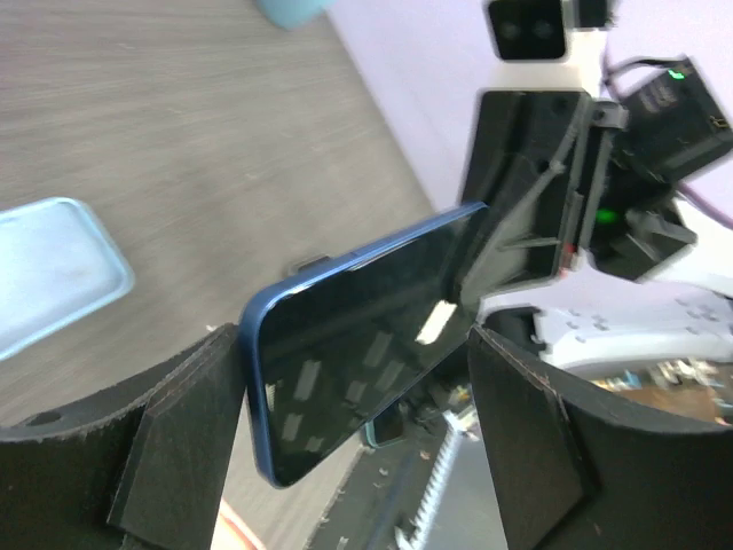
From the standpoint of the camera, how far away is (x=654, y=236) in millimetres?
322

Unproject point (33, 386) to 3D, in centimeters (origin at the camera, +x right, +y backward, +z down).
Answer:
(-19.5, -25.9, 6.4)

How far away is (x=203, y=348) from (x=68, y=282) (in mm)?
233

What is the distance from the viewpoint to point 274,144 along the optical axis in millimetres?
508

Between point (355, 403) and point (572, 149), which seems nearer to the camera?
point (355, 403)

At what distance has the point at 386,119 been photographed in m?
0.772

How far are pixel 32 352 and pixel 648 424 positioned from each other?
31.2cm

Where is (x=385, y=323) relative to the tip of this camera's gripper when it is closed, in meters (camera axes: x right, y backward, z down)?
(0.010, -0.016, -0.001)

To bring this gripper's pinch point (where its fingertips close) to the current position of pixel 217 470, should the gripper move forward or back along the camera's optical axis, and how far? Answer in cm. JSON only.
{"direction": "back", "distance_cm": 3.4}

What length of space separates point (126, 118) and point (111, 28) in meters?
0.091

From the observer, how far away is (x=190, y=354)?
111mm

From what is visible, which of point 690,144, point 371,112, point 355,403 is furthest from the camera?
point 371,112

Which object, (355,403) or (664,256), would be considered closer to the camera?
(355,403)

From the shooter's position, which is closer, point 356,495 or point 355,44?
point 356,495

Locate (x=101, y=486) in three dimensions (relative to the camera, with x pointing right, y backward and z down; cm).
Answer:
(-3.9, -6.5, 3.0)

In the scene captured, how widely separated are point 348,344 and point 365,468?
1.121ft

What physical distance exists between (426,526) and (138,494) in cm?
48.3

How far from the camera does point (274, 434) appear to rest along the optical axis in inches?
5.27

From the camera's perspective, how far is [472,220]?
0.673 feet

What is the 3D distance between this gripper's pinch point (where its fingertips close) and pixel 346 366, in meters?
0.013

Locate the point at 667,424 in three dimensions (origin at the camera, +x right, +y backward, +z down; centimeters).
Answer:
(4.4, -6.5, 2.1)

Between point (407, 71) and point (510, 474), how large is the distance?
2.422 feet

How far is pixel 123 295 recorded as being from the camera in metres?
0.318

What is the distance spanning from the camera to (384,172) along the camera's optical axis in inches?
27.45

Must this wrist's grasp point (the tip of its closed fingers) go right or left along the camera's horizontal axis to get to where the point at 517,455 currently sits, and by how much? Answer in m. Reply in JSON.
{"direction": "right", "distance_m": 0.037}

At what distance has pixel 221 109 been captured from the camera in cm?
46.0

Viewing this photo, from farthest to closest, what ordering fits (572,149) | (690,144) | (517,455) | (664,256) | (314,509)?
(314,509)
(664,256)
(690,144)
(572,149)
(517,455)
